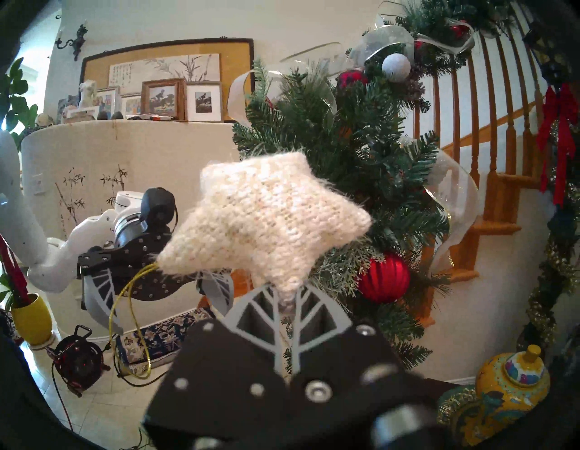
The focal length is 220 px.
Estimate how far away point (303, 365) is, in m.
0.06
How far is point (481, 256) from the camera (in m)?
0.76
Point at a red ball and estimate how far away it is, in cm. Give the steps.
Position in the image: (385, 280)
Edges: (371, 300), (401, 258)
Span in pixels = sqrt((401 - 371)**2 + (300 - 258)**2) = 52 px
True span ~ 7.1 cm
Depth = focal length * true span / span in pixels = 220 * 7.1 / 52 = 30.0 cm
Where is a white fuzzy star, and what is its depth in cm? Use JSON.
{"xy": [266, 218], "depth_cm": 11.6}
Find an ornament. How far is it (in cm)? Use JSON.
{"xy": [395, 64], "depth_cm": 46.0}
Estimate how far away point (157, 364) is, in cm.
122.7
